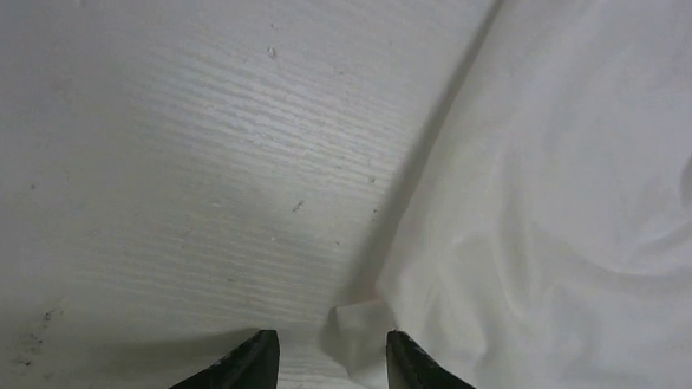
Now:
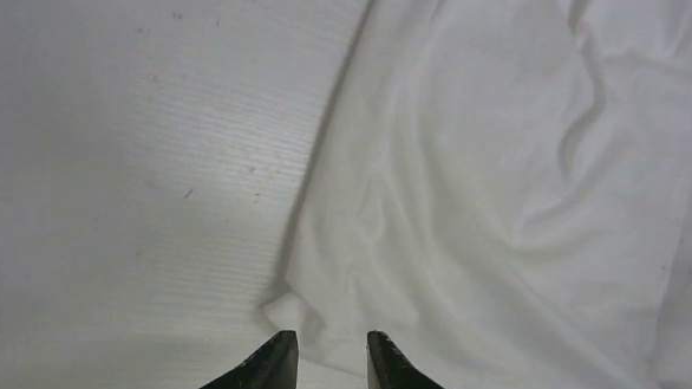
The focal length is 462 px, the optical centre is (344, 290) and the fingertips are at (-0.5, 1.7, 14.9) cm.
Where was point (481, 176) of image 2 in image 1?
[600, 198]
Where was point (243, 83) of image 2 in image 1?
[376, 69]
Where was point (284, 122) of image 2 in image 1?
[414, 121]
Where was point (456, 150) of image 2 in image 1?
[579, 167]
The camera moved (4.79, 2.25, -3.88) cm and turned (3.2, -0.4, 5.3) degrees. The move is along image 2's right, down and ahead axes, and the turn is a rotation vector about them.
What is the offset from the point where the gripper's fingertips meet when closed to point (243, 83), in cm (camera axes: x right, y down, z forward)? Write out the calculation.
Same point in image 1: (376, 69)
Lens distortion: small
Corrected for the turn = (376, 69) rotated by (-3.2, 0.4, -5.3) degrees = (360, 98)
Disparity in x = 360 − 243 = 117 px
Pixels from centre = 360 − 344 = 16 px
Depth = (focal length × move right − pixels from centre × move ahead) / disparity = (462 × 4.79 − 16 × (-3.88)) / 117 = (2212.98 − (-62.08)) / 117 = 2275.06 / 117 = 19.4 cm
Right of the camera = (x − centre x) × depth / focal length = (243 − 344) × 19.4 / 462 = -4.2 cm
Down from the camera = (y − centre y) × depth / focal length = (83 − 290) × 19.4 / 462 = -8.7 cm
From the fingertips = (right, down, depth) − fingertips = (-4.2, -8.7, 19.4) − (-0.5, 1.7, 14.9) = (-3.7, -10.4, 4.5) cm
Is that point where the fingertips would close? no
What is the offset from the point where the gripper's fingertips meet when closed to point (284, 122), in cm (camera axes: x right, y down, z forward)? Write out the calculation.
Same point in image 1: (414, 121)
Lens distortion: small
Corrected for the turn = (414, 121) rotated by (-3.2, 0.4, -5.3) degrees = (401, 144)
Disparity in x = 401 − 284 = 117 px
Pixels from centre = 401 − 344 = 57 px
Depth = (focal length × move right − pixels from centre × move ahead) / disparity = (462 × 4.79 − 57 × (-3.88)) / 117 = (2212.98 − (-221.16)) / 117 = 2434.14 / 117 = 20.8 cm
Right of the camera = (x − centre x) × depth / focal length = (284 − 344) × 20.8 / 462 = -2.7 cm
Down from the camera = (y − centre y) × depth / focal length = (122 − 290) × 20.8 / 462 = -7.6 cm
From the fingertips = (right, down, depth) − fingertips = (-2.7, -7.6, 20.8) − (-0.5, 1.7, 14.9) = (-2.2, -9.3, 5.9) cm
Is that point where the fingertips would close? no
